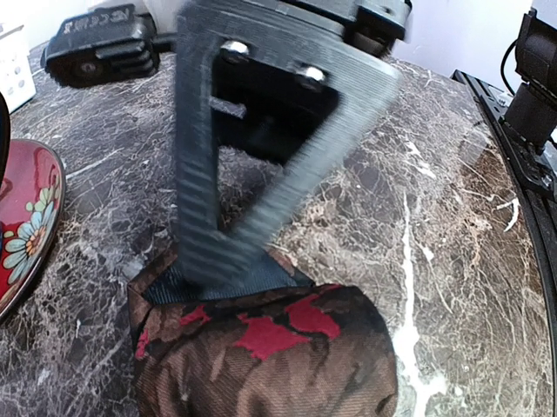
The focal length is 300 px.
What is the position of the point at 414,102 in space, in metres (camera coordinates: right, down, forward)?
(0.154, -0.114, 0.281)

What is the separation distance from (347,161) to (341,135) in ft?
0.423

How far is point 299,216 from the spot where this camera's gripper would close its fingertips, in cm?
8.7

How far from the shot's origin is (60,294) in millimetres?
116

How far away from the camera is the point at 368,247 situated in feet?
0.502

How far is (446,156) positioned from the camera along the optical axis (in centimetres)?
22.1

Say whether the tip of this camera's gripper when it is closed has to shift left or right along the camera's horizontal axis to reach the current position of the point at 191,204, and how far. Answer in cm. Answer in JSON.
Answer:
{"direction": "left", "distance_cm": 2.4}

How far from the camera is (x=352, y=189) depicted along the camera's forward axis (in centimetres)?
18.1

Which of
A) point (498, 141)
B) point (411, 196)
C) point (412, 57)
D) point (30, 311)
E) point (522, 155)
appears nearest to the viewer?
point (30, 311)

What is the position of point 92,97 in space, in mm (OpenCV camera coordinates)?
(-167, -105, 233)

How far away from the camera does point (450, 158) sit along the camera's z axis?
22.0 centimetres

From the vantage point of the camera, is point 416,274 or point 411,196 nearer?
point 416,274

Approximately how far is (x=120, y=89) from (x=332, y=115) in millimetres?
246

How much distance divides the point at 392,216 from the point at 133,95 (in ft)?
0.761

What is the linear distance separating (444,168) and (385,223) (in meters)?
0.092

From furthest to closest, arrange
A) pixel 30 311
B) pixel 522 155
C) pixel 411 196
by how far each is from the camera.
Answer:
pixel 522 155 > pixel 411 196 > pixel 30 311

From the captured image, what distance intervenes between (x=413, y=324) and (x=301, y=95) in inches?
4.52

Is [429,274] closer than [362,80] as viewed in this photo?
No

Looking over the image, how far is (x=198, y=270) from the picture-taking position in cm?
8.0

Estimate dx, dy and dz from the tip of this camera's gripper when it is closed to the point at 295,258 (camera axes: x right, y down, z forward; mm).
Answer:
(9, -30, 52)

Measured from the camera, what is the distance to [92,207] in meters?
0.152

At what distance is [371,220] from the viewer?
6.53 inches

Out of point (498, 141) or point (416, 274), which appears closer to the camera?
point (416, 274)

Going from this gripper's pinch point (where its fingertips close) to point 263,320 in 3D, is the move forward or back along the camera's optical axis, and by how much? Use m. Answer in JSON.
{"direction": "back", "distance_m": 0.036}

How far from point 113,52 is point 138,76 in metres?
0.018

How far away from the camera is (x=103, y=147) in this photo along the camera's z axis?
187 mm

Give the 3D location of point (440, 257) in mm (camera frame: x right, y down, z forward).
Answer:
(98, 28, 152)
